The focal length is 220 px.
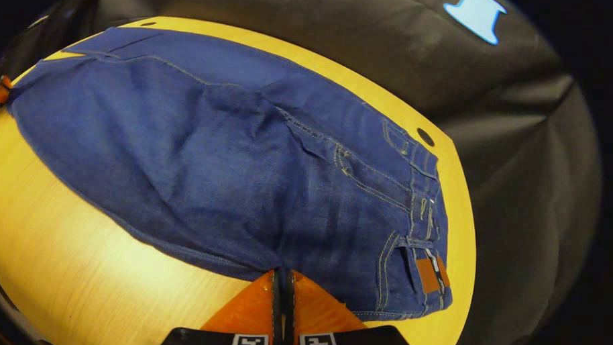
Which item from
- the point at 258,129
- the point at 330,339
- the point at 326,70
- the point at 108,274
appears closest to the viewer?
the point at 330,339

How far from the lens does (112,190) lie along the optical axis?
12.6 cm

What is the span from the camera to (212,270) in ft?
0.418

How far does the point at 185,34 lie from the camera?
1.050 feet

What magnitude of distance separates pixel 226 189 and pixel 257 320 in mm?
124

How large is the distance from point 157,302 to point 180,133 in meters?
0.177

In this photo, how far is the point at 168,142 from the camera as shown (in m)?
0.176

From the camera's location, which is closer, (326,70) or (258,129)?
(258,129)

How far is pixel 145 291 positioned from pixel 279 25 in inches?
25.90

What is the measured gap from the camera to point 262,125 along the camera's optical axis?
0.232 meters

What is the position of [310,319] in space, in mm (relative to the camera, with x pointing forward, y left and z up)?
(80, -5, -78)

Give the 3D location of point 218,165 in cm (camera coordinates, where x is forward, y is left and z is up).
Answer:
(18.4, 8.0, 0.8)

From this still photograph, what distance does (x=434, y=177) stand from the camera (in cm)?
31.8

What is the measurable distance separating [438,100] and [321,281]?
0.609 m

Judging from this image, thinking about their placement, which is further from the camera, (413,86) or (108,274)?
(413,86)

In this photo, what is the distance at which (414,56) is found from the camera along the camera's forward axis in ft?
1.401

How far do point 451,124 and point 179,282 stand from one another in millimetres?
744

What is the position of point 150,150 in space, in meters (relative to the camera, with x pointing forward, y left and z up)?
(0.163, 0.144, 0.026)

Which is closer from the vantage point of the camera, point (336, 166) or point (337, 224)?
point (337, 224)

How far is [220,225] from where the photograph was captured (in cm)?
15.0

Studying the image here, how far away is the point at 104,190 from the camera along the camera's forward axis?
0.401 feet

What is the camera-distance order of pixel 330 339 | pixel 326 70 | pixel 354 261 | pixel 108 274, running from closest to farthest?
pixel 330 339, pixel 108 274, pixel 354 261, pixel 326 70

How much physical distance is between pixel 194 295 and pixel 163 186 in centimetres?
10.3
